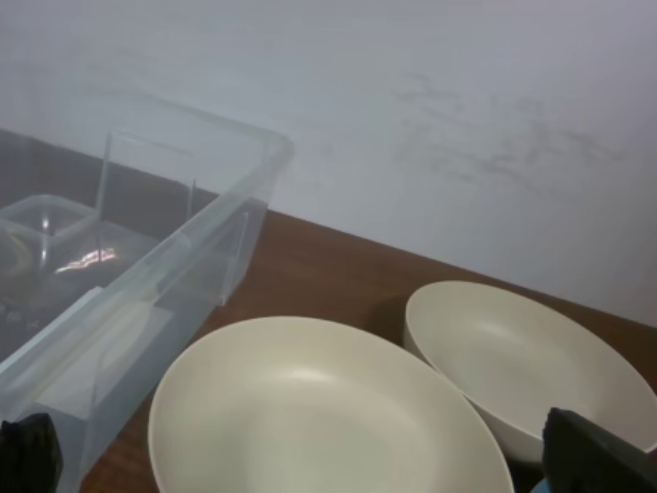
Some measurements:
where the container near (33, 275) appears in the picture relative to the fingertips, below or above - above
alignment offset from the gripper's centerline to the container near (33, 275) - 217 mm to the left, 103 mm down
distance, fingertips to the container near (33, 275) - 373 mm
